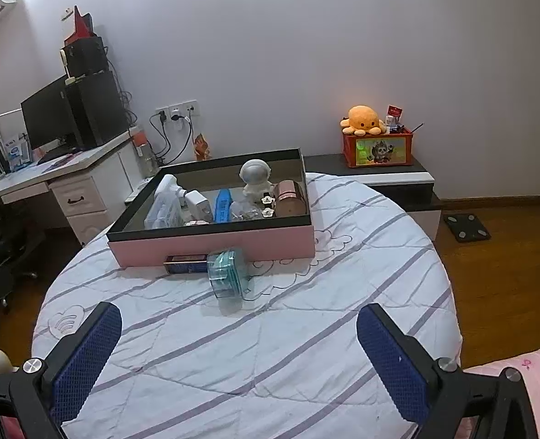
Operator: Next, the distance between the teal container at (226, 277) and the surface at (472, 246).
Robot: About 1.533 m.
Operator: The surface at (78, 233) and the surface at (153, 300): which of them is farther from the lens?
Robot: The surface at (78, 233).
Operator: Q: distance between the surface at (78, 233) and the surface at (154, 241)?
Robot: About 1.209 m.
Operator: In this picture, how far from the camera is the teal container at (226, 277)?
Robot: About 0.286 m.
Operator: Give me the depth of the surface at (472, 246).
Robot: About 1.264 m.
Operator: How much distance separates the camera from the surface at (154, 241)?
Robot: About 0.347 m.
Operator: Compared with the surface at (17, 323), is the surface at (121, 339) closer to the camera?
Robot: Yes.
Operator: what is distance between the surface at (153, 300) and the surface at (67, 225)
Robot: About 2.261 m.
